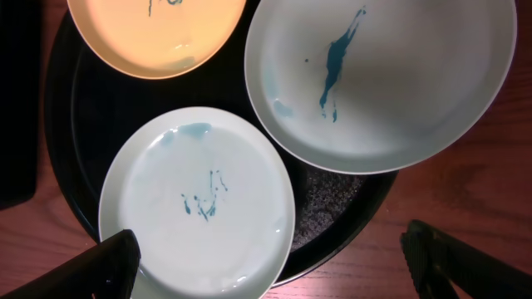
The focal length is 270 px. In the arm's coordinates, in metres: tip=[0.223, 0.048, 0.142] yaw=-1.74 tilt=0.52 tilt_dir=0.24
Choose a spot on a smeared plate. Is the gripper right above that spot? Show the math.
Smeared plate: pixel (196, 191)
Going straight down, the gripper lands at: (300, 195)
Error right in the picture ≈ -0.095 m
Error up in the picture ≈ 0.001 m
Picture right, in the arm's axes = (cos(yaw), sin(yaw)) = (cos(-1.74), sin(-1.74)) = (-0.168, -0.986)
Picture up, in the arm's axes = (-sin(yaw), cos(yaw)) = (0.986, -0.168)
Move = error right * picture right + error up * picture up = -0.095 * (-0.168, -0.986) + 0.001 * (0.986, -0.168) = (0.017, 0.094) m
Target = tip + move = (0.223, 0.048) + (0.017, 0.094) = (0.240, 0.142) m
Distance to move = sqrt(0.017^2 + 0.094^2) = 0.096 m
Lined up (within 0.02 m)? 0.096 >= 0.02, so no
